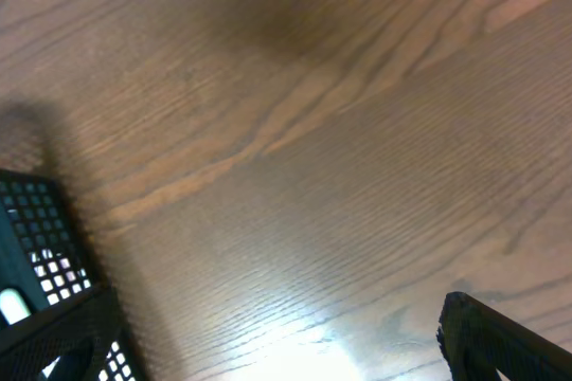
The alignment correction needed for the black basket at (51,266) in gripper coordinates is 18.5 cm to the left and 10.1 cm down.
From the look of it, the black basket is 27.7 cm from the camera.
